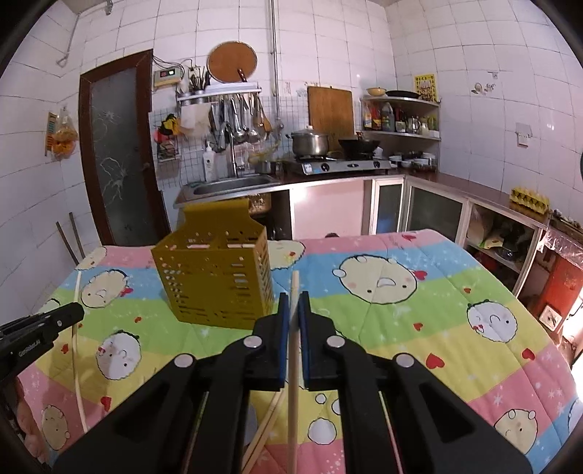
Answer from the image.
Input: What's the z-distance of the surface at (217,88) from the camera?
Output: ~1233 millimeters
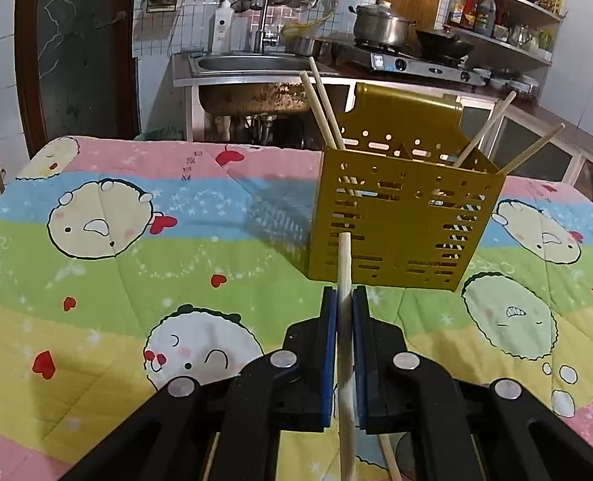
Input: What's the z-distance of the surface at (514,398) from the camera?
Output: ~55 millimeters
